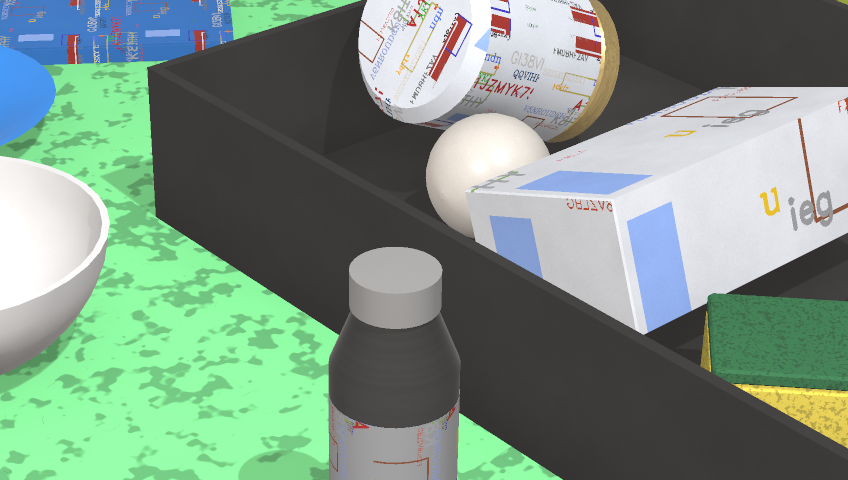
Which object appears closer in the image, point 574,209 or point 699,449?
point 699,449

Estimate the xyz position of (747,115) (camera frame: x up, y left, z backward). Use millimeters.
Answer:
(53, -137, -820)

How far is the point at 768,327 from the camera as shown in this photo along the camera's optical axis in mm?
737

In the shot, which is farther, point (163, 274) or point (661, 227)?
point (163, 274)

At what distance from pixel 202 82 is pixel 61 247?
108 mm

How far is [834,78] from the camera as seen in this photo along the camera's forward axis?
3.088ft

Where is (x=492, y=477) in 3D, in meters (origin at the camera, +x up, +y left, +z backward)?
(-0.088, -0.025, -0.717)

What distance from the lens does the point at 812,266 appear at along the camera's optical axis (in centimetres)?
85.2

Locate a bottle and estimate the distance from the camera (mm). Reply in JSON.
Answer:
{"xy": [394, 374], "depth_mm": 618}

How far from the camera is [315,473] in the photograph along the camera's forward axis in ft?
2.352

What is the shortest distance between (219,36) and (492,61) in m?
0.246

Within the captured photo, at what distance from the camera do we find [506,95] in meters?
0.863

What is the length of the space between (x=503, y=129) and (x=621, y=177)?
94 mm

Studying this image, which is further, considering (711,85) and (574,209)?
(711,85)

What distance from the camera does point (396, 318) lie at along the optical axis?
2.008 feet

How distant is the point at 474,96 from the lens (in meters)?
0.851

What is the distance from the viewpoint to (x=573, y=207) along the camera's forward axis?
0.748 metres

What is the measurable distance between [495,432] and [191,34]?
0.390 meters
